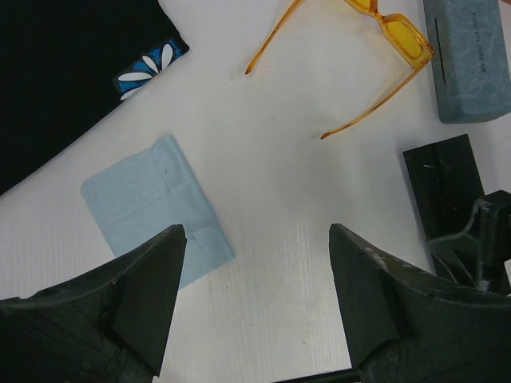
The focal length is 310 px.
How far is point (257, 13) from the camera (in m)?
0.337
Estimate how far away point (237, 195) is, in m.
0.318
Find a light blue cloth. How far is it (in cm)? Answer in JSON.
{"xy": [149, 191], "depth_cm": 30.6}
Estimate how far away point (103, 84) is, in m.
0.292
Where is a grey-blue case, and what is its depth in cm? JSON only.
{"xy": [471, 71], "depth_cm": 32.7}
